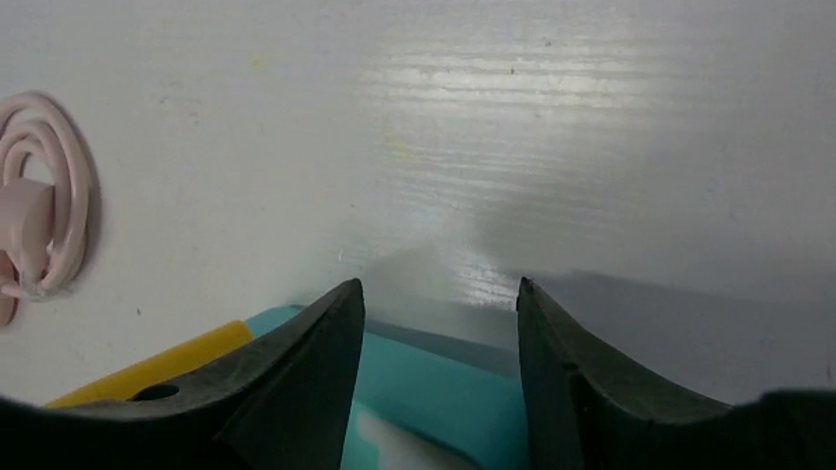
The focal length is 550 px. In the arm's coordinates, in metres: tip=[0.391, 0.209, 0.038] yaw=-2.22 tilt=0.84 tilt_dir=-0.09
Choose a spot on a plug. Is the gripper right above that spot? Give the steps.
Plug: at (25, 198)
Going straight down, the gripper lands at: (483, 273)
Offset right in the image: about -0.226 m
Offset up in the image: about 0.013 m
Image right, in the arm's axes = (cos(yaw), sin(yaw)) = (cos(-2.22), sin(-2.22)) = (-0.605, -0.797)
Image up, in the arm's axes = (-sin(yaw), cos(yaw)) = (0.797, -0.605)
Move = offset right * image right + offset up * image up = -0.226 * (-0.605, -0.797) + 0.013 * (0.797, -0.605) = (0.147, 0.172) m
Goal = tip + move = (0.391, 0.209) + (0.147, 0.172) = (0.538, 0.381) m
Length of the move = sqrt(0.147^2 + 0.172^2) = 0.226 m
Lined up (within 0.02 m)? 0.226 >= 0.02, so no
